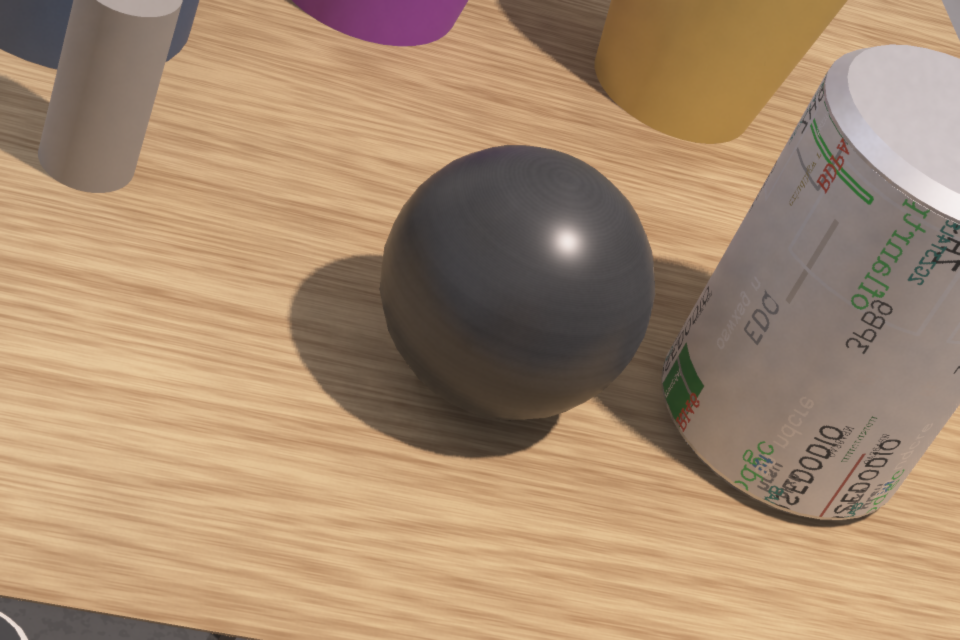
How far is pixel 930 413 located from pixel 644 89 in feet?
0.587

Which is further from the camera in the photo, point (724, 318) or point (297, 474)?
point (724, 318)

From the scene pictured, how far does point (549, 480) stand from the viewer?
469 mm

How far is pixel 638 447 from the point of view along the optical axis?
0.490 meters

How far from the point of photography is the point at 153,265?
1.566 ft

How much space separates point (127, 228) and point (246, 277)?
34 mm

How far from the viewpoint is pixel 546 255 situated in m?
0.432

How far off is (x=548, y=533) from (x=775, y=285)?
0.276 ft

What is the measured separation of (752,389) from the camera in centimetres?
47.0

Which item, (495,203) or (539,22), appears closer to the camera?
(495,203)

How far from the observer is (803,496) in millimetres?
481

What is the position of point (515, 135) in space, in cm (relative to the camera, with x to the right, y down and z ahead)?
(1.1, -5.9, 57.9)

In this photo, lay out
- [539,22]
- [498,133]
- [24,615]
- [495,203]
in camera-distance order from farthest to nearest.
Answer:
[539,22], [498,133], [495,203], [24,615]

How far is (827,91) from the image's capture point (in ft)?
1.458

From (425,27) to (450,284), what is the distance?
7.06 inches

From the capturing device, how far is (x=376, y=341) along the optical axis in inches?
19.11

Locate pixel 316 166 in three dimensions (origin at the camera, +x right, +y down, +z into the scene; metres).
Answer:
(-0.048, -0.045, 0.532)

